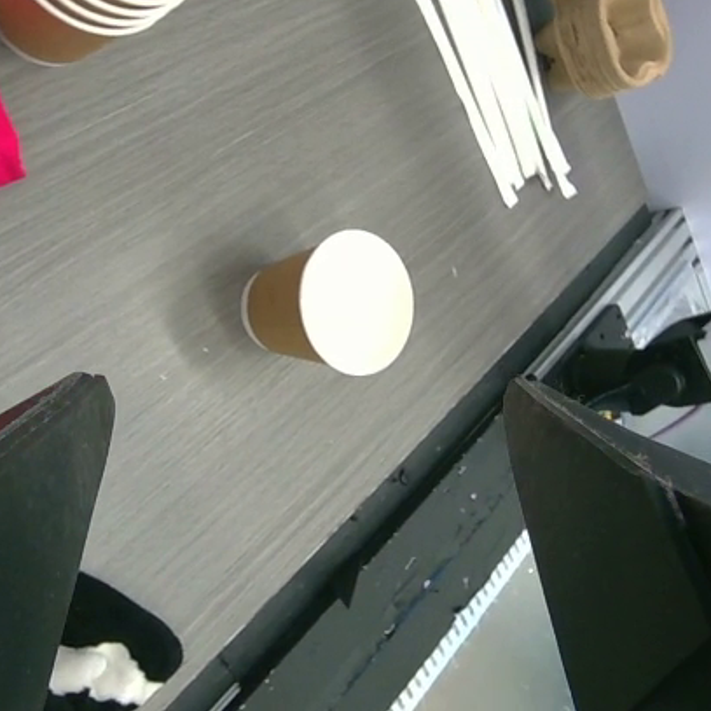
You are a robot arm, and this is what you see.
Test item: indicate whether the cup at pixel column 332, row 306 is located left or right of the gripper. right
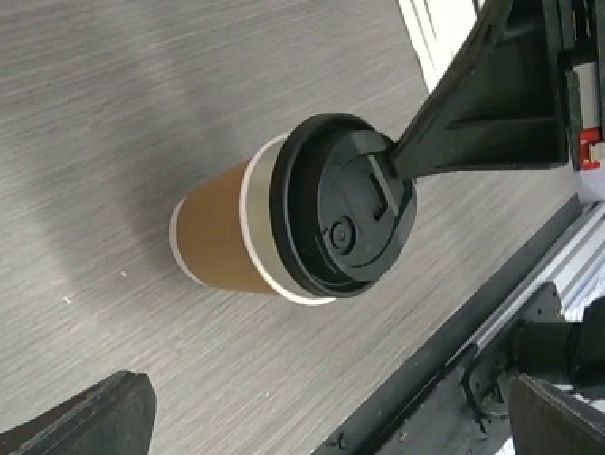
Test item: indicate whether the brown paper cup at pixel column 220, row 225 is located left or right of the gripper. left
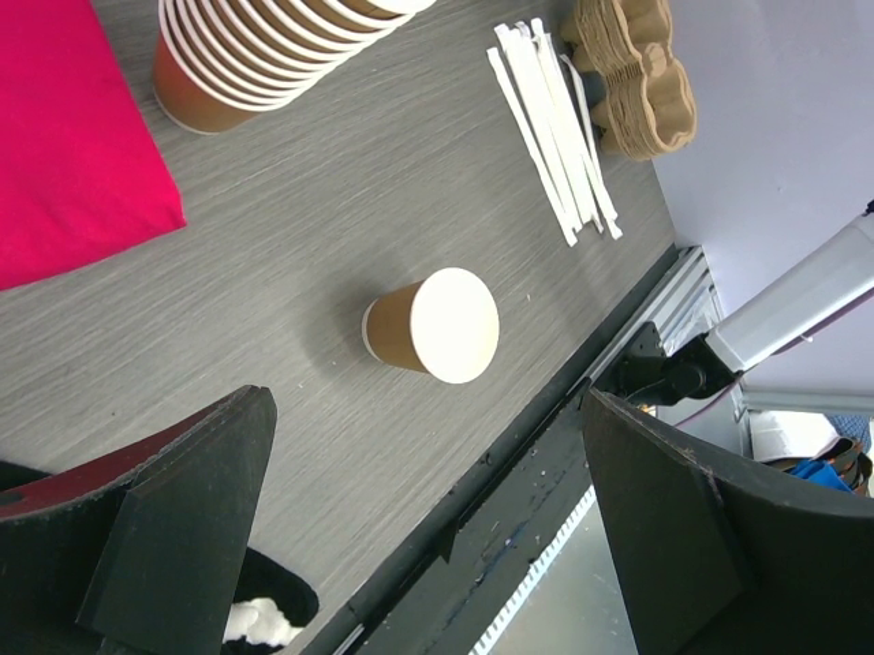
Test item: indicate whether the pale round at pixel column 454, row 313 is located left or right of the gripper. right
